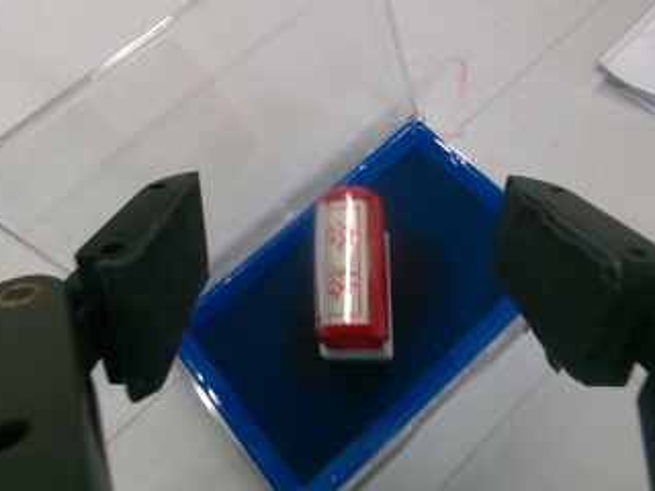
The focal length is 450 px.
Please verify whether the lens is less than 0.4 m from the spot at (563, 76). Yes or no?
yes
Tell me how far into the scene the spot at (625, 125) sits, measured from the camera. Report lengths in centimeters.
19.0 cm
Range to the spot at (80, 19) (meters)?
0.245 m
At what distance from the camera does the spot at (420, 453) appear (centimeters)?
15.7 cm
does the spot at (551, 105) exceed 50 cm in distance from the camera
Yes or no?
no
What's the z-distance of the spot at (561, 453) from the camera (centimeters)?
15.3 cm
